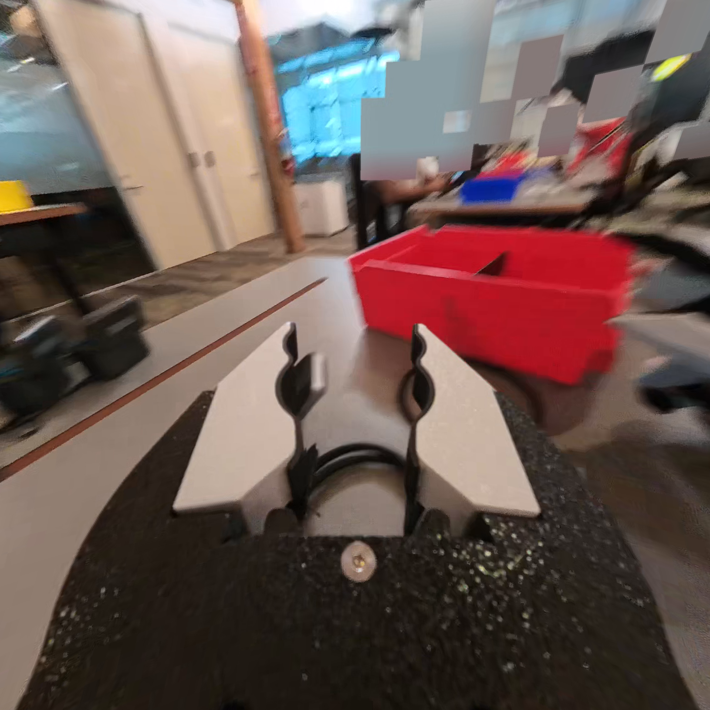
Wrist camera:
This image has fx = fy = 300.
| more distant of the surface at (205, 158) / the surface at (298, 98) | the surface at (298, 98) |
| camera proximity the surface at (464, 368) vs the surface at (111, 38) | the surface at (464, 368) |
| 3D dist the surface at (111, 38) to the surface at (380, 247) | 4.5 m |
